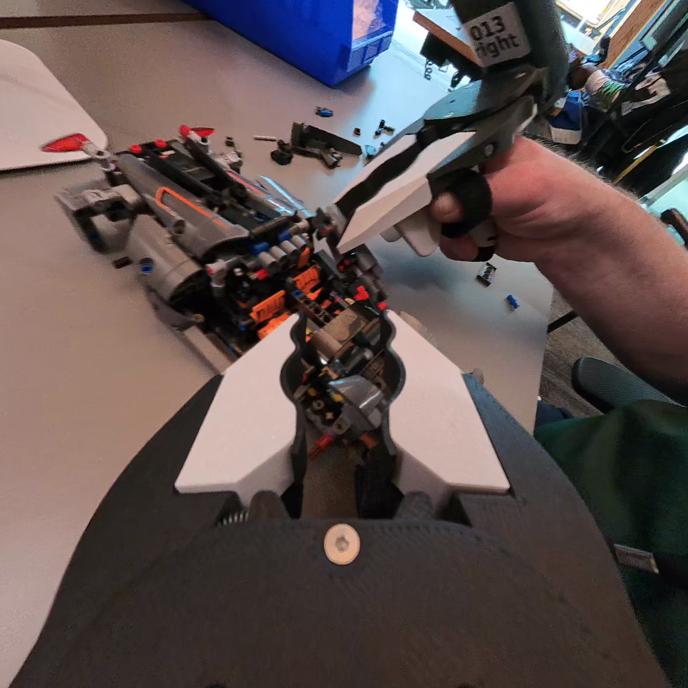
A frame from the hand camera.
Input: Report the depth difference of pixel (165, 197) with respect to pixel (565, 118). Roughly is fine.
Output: -127 cm
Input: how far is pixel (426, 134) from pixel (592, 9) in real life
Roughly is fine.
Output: 632 cm
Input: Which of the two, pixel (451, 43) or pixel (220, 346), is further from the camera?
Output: Pixel (451, 43)
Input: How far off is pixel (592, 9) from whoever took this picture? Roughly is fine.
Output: 373 cm
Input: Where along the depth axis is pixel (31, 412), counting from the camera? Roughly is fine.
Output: 14 cm
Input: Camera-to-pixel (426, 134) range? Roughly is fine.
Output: 20 cm
